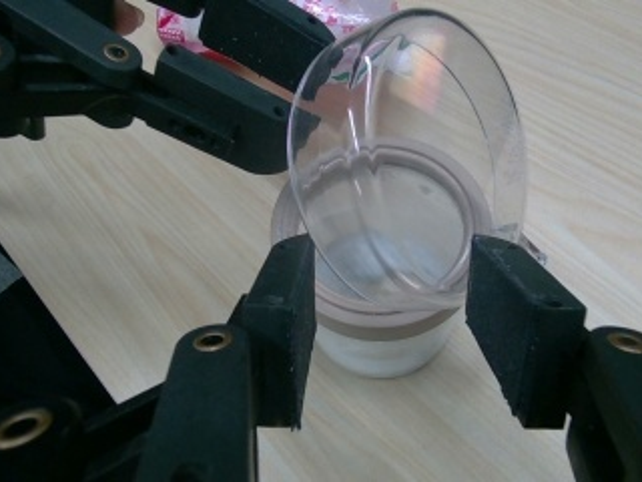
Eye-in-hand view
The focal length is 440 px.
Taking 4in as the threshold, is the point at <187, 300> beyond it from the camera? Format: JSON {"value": true}
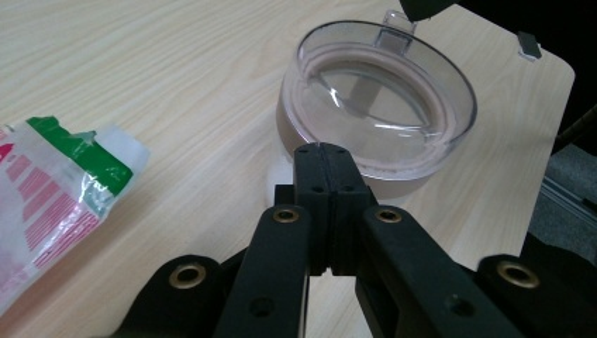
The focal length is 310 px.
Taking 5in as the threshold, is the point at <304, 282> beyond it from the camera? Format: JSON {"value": false}
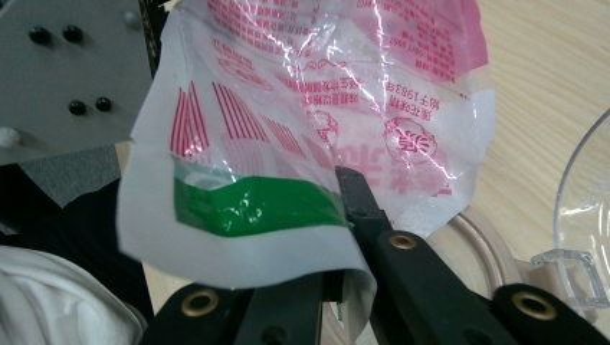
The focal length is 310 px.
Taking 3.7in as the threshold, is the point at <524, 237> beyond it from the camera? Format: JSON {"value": true}
